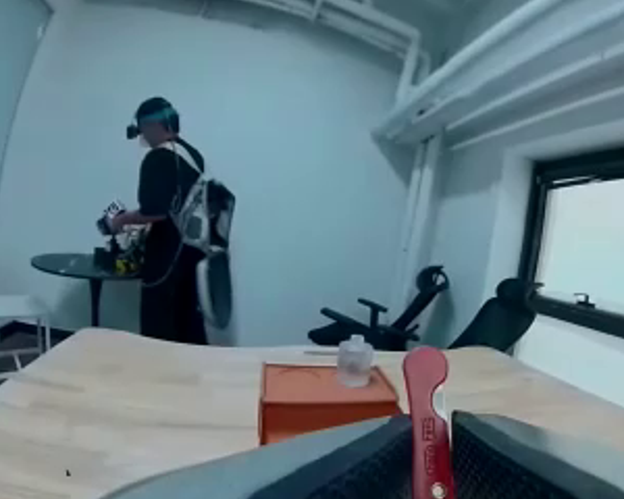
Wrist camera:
Prompt: distance from camera to the spot at [296, 186]? Roughly is fine.
Response: Around 2.4m

Prompt: distance from camera to the orange box @ [329, 400]? Roughly is fine.
Response: Around 0.5m

Prompt: distance from camera to the spot at [589, 389]? Roughly is fine.
Response: Around 1.0m

